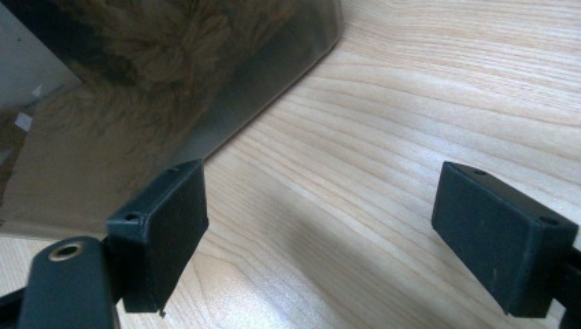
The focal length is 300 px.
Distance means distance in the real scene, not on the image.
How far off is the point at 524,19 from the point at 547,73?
0.032 metres

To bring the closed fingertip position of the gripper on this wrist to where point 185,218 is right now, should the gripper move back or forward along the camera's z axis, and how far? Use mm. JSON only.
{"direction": "back", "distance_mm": 29}

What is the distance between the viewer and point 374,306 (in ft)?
0.344

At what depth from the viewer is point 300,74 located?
0.551 feet

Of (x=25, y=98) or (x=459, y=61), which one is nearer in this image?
(x=25, y=98)

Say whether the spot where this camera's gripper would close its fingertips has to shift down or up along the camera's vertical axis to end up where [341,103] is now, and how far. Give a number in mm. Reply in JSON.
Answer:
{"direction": "up", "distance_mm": 37}

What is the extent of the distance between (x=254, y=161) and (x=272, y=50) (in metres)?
0.056

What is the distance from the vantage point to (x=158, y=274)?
6.9cm

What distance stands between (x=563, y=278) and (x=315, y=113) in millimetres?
113

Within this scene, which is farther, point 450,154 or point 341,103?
point 341,103

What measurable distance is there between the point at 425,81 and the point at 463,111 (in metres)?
0.023

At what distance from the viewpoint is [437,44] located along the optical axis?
5.65 inches

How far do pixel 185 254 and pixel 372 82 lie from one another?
0.116 meters

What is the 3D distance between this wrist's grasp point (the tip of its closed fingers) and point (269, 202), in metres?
0.035

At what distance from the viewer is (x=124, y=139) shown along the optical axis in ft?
0.410

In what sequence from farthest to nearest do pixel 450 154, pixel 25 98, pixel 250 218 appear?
pixel 250 218
pixel 450 154
pixel 25 98

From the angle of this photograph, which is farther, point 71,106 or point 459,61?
point 459,61

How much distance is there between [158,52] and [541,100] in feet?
0.488

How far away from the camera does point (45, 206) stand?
0.391 ft

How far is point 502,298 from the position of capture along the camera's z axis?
6.7cm

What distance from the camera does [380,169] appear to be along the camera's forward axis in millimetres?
127

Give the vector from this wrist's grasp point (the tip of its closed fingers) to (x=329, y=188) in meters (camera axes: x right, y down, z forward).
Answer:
(0.009, 0.004, 0.019)

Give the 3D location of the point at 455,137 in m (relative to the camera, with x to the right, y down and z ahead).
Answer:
(0.067, -0.011, 0.120)

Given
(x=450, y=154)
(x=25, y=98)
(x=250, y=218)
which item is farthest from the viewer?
(x=250, y=218)

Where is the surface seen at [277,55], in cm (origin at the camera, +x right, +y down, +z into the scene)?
(-0.6, -5.5, 15.0)

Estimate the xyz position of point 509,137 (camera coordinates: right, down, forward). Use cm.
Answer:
(8.3, -1.0, 11.2)

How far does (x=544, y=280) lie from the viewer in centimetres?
6.2
